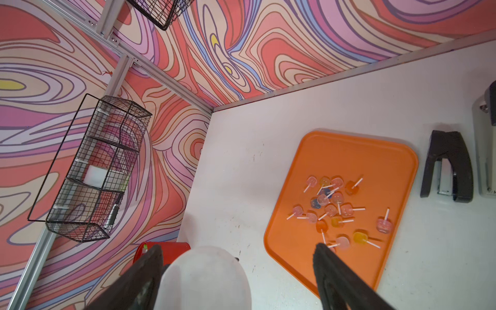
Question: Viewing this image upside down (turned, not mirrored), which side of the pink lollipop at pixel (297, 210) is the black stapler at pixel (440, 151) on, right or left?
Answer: left

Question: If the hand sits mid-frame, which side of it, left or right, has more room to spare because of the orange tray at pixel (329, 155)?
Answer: left

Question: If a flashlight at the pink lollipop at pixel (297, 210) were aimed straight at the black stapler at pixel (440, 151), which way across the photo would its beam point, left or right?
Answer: right

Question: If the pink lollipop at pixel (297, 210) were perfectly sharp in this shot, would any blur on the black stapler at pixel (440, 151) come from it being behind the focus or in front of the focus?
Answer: in front of the focus

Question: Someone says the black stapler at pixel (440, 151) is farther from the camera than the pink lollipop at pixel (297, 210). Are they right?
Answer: no

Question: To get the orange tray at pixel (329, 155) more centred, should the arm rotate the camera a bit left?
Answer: no

